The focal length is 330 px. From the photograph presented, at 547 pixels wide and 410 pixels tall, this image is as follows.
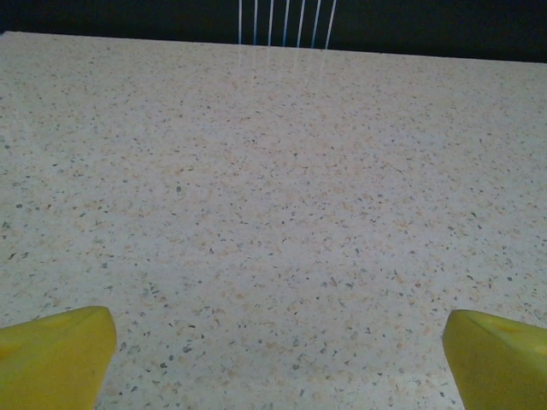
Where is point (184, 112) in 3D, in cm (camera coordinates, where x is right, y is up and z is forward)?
(-8.0, 8.2, 29.6)

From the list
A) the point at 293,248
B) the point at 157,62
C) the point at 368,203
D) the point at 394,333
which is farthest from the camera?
the point at 157,62

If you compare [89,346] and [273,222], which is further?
[273,222]

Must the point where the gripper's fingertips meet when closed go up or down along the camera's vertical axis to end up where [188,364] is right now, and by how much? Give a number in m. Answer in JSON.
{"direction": "down", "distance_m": 0.041}

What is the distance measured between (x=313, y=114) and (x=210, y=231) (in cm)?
16.1

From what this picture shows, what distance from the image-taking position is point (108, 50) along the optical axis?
0.37 m

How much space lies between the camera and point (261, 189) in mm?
239

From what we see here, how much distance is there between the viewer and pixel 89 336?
83mm

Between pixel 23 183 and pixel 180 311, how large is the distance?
0.15 metres

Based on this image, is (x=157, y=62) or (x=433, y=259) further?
(x=157, y=62)

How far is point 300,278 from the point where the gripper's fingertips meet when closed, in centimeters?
10.1

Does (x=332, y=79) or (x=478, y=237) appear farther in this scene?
(x=332, y=79)

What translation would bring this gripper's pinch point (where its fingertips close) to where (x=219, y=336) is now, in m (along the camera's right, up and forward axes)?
(-0.029, -0.032, 0.074)

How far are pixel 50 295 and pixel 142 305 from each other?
4.9cm

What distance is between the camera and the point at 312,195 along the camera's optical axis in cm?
23.9

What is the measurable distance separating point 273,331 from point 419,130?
0.23 metres

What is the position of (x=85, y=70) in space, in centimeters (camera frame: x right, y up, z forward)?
(-19.0, 13.6, 33.4)

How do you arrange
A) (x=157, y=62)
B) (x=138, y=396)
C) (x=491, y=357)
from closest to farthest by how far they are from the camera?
(x=491, y=357) → (x=138, y=396) → (x=157, y=62)

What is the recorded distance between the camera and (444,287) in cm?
19.6

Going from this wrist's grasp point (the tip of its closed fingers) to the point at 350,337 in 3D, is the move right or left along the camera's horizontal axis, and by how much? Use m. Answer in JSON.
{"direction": "right", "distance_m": 0.039}

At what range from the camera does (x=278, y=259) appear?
200 millimetres

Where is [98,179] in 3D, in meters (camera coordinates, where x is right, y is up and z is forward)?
(-0.123, 0.017, 0.233)

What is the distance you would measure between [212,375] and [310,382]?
0.05 meters

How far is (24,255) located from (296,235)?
15.9cm

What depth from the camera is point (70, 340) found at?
7.5 centimetres

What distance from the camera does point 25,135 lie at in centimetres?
25.9

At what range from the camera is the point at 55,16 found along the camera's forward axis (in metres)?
0.39
